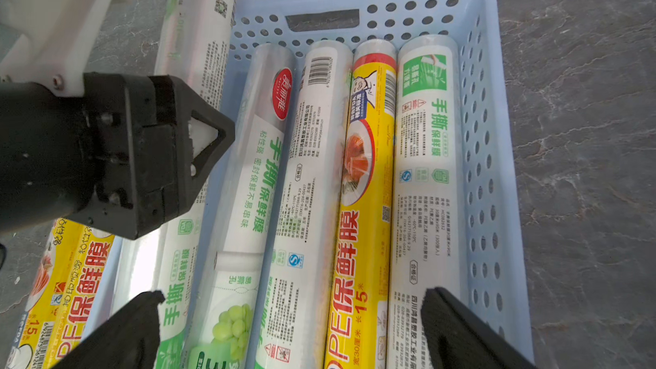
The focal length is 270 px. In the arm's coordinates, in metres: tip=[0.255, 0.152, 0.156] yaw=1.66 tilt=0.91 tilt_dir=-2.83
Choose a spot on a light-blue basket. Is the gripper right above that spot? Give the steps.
Light-blue basket: pixel (484, 139)
Going straight down, the gripper lands at: (332, 300)
Gap right in the picture ≈ 0.106 m
Gap up in the picture ≈ 0.089 m
Picture right, in the arm's axes = (cos(yaw), sin(yaw)) = (cos(1.66), sin(1.66)) = (-0.089, 0.996)
Picture up, in the arm's axes = (-sin(yaw), cos(yaw)) = (-0.996, -0.089)
Move = gap right × picture right + gap up × picture up = 0.106 × (-0.089, 0.996) + 0.089 × (-0.996, -0.089) = (-0.098, 0.098) m
Goal = tip + move = (0.255, 0.152) + (-0.098, 0.098) = (0.157, 0.250) m
Length of the move = √((-0.098)² + 0.098²) = 0.139 m
Lined up (within 0.02 m)? 0.139 ≥ 0.02, so no
